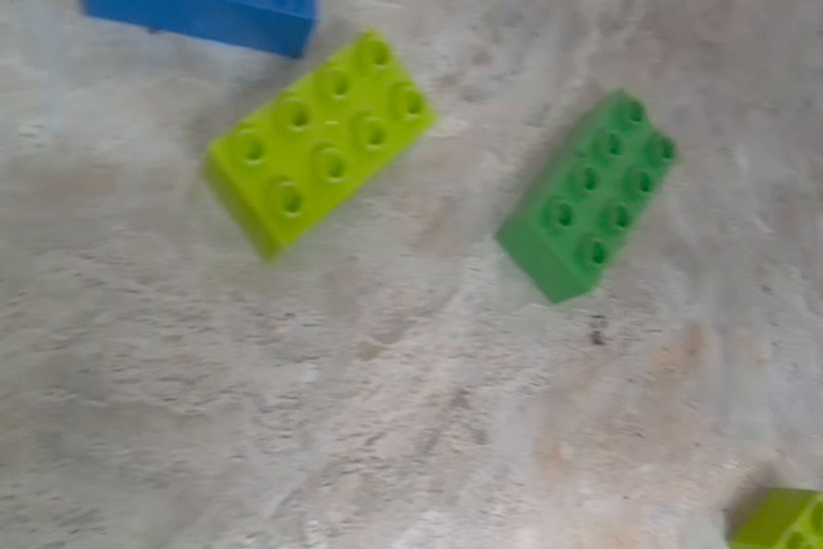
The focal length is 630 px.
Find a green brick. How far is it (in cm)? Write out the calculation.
Pixel: (587, 196)
Opposite edges: (532, 281), (646, 113)
Size in the image = √((646 − 532)² + (281 − 113)²) = 203 px
Physical size ≈ 6.5 cm
Depth = focal length × physical size ÷ size in the image = 630 × 6.5 ÷ 203 = 20.2 cm
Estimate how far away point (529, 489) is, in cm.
20.2
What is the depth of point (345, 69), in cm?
17.4
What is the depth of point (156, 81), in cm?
17.6
